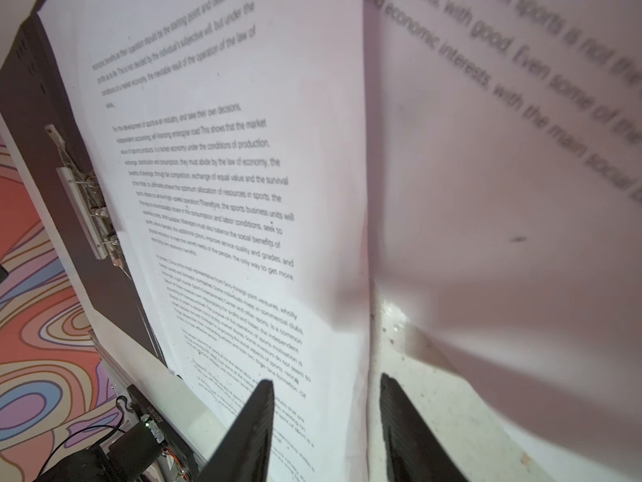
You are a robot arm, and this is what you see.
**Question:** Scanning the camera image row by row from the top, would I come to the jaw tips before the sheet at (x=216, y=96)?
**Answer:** Nope.

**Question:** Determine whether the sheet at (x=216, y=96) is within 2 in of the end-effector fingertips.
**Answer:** Nope.

